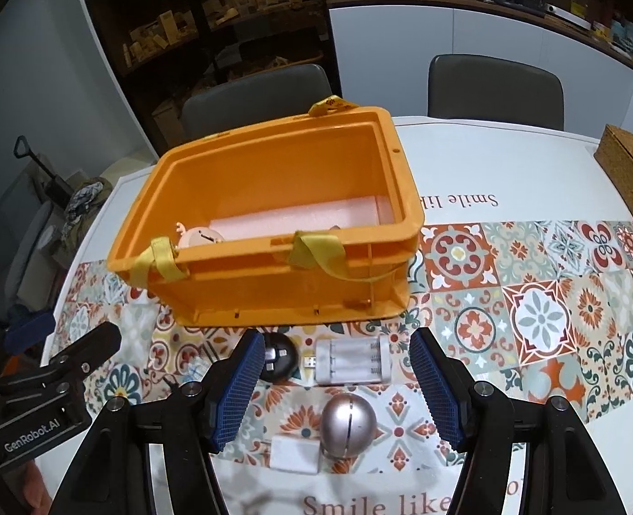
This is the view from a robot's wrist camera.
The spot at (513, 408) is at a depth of 6 cm.
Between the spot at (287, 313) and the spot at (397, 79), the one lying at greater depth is the spot at (397, 79).
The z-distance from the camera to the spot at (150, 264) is 21 cm.
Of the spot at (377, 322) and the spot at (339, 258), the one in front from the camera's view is the spot at (339, 258).
